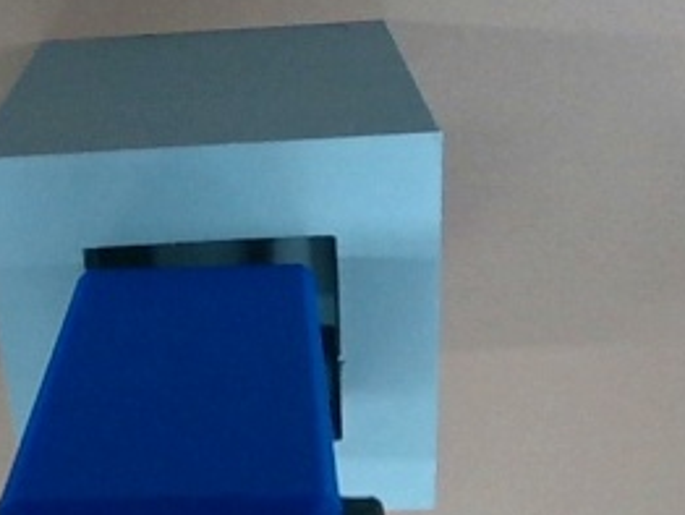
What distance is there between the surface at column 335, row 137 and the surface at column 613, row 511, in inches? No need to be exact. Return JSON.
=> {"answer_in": 8}
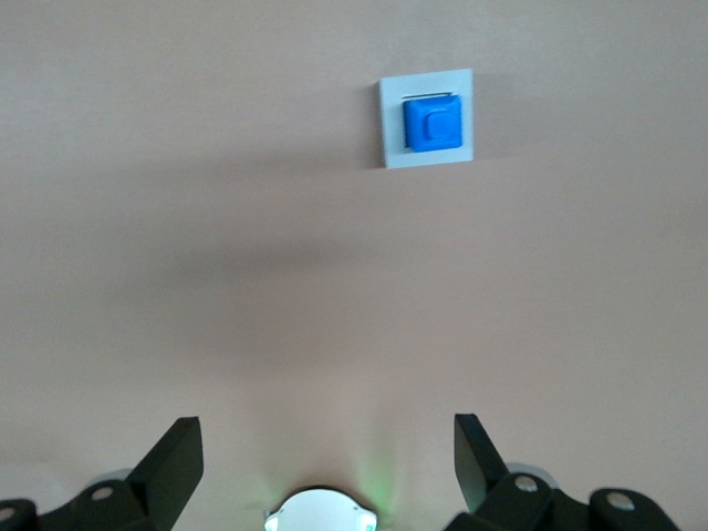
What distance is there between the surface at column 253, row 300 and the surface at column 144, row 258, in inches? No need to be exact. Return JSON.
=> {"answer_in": 6}
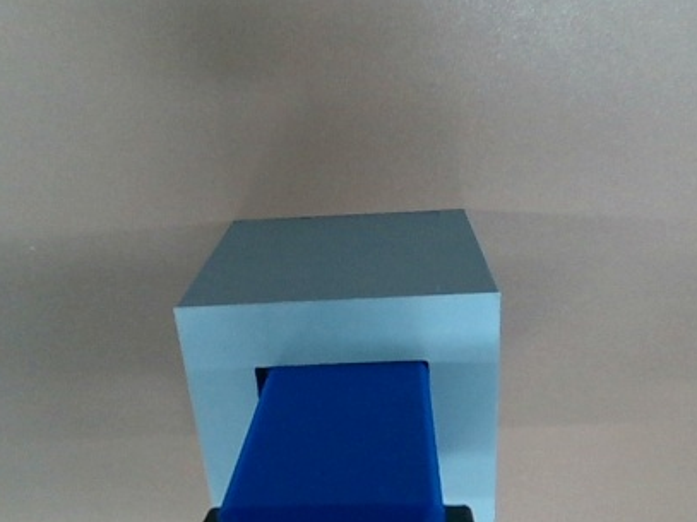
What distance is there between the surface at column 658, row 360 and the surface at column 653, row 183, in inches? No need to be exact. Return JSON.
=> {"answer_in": 3}
